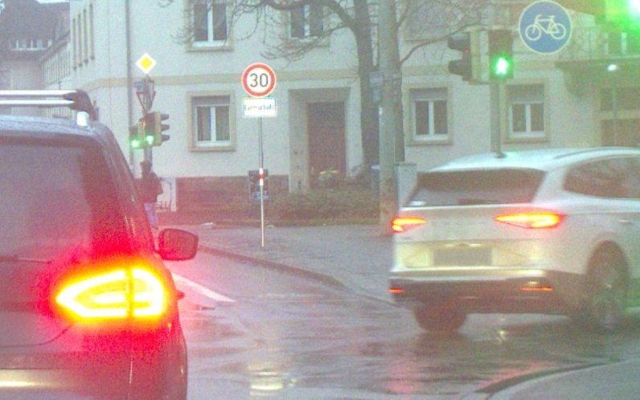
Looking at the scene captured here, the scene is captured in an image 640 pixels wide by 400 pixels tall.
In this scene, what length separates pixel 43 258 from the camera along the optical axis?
9677 millimetres

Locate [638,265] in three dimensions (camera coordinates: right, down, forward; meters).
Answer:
(2.73, 0.56, 23.89)

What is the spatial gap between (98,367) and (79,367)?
0.07 metres

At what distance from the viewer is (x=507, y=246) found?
23.1m

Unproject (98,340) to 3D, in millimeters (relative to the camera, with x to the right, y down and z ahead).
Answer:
(-778, 492, 9675)

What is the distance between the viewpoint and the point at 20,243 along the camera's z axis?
9.61 m

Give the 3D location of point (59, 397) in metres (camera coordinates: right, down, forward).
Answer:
(-0.91, 0.69, 9.59)

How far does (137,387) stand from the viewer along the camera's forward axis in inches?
380

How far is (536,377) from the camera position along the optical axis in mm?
15578

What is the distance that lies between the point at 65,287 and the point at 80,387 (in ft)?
1.16

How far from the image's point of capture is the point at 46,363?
9611mm

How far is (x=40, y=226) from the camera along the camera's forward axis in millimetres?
9675

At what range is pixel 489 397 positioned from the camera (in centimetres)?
1845

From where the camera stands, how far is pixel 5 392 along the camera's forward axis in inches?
377
